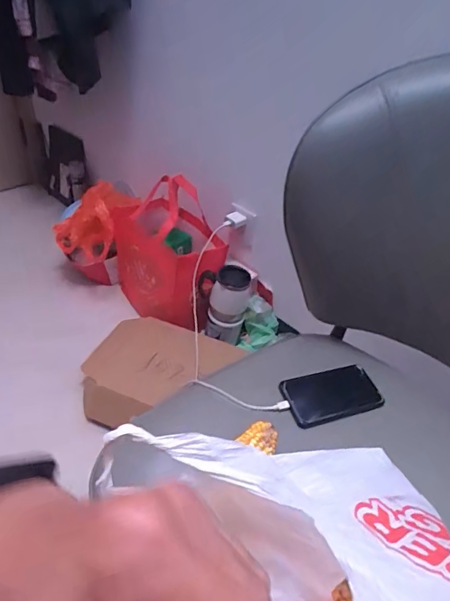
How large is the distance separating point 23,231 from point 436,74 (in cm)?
119.8

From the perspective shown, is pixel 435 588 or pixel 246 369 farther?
pixel 246 369

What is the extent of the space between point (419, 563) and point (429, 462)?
0.365 meters

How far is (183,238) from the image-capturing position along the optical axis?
1.192 m

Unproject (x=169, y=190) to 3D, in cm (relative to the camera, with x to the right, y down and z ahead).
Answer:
(-14.6, -29.2, 111.0)

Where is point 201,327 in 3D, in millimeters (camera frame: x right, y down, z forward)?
(-67, 77, 1186)

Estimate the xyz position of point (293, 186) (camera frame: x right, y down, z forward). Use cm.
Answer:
(8.5, -14.2, 52.4)

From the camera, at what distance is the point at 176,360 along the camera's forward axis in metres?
1.035

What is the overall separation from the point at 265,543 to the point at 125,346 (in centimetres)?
83.3

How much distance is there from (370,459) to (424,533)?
0.107 metres

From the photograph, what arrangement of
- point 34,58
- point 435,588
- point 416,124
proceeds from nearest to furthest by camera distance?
point 435,588, point 416,124, point 34,58

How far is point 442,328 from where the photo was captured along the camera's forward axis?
1.843 ft

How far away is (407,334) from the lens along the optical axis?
1.991ft

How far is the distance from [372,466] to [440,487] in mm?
249

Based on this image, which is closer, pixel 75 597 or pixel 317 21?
pixel 75 597

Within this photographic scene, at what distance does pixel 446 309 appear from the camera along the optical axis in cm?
54.5

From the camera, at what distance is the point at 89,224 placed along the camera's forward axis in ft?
3.861

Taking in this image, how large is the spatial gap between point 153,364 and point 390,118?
77.1 centimetres

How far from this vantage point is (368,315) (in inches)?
24.90

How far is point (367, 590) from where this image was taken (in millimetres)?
242

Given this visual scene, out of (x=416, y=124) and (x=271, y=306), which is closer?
(x=416, y=124)

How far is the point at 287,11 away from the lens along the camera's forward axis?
1.957 feet

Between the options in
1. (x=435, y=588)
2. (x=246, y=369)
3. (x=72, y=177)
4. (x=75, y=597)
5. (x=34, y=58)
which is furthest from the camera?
(x=72, y=177)
